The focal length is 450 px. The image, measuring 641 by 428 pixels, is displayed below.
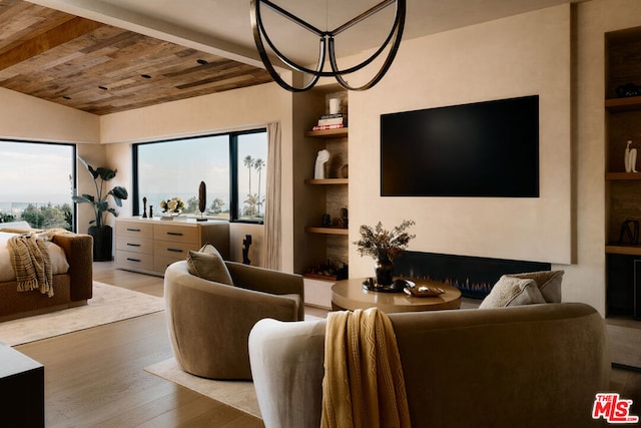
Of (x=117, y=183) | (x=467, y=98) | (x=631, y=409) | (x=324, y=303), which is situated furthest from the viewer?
(x=117, y=183)

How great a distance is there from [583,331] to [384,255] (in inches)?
65.5

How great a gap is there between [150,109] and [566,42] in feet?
19.0

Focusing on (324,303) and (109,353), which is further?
(324,303)

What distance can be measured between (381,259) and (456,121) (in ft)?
4.89

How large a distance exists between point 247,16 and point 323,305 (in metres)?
2.91

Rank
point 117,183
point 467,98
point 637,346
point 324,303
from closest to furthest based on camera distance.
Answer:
point 637,346 → point 467,98 → point 324,303 → point 117,183

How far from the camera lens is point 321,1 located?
131 inches

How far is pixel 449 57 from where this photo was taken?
3889 mm

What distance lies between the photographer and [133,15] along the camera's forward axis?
3551 mm

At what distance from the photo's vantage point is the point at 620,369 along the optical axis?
3.13 metres

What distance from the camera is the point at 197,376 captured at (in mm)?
2924

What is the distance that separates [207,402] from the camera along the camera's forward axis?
8.47 feet

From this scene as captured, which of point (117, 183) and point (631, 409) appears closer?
point (631, 409)

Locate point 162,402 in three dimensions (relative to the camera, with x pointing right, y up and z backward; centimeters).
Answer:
(-92, -110, -259)

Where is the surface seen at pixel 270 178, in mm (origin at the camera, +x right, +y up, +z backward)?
(-586, 414, -5266)

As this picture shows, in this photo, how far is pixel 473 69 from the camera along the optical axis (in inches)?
148

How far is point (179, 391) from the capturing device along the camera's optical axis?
8.96 ft

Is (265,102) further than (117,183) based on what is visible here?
No

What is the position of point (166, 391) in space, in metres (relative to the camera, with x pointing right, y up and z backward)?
(-0.94, -1.09, -2.74)

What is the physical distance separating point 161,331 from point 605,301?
3.57 m

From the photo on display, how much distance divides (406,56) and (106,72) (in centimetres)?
396

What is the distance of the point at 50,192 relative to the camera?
7.71 m
